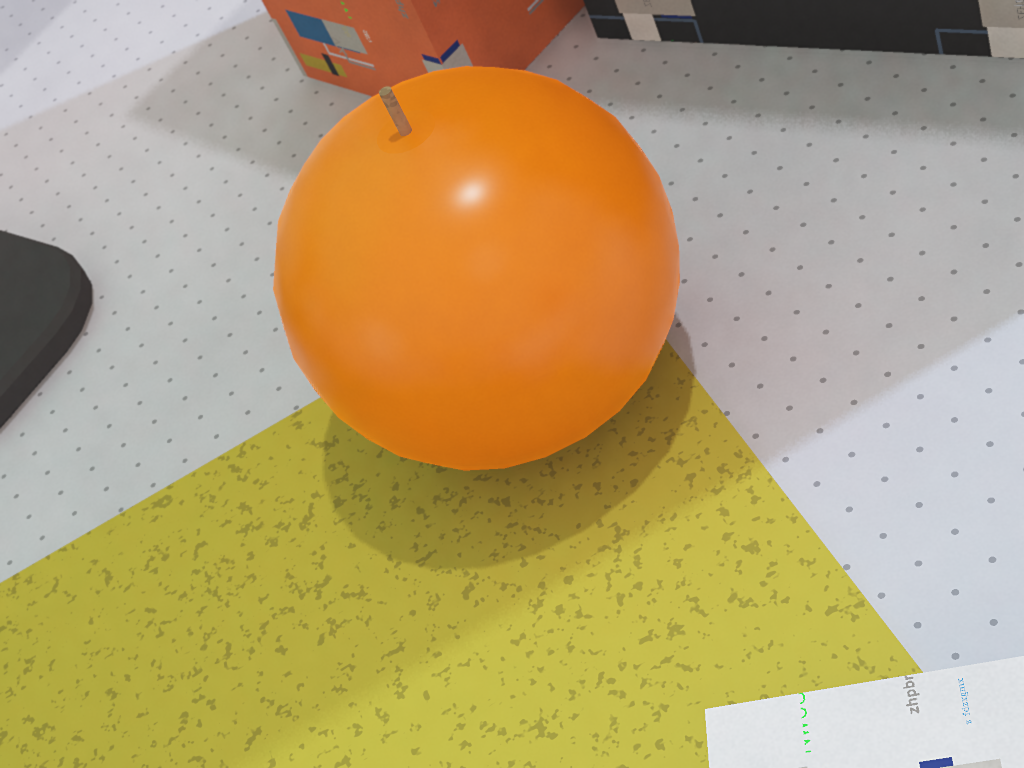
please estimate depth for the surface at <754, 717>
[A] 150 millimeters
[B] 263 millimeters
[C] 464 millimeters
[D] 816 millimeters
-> B
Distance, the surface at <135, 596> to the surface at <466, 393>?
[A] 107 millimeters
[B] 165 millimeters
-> A
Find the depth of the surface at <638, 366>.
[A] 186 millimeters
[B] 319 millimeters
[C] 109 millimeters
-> B
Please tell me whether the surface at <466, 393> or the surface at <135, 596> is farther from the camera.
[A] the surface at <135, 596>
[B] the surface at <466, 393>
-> A
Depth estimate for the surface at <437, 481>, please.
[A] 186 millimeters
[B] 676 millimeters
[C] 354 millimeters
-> C
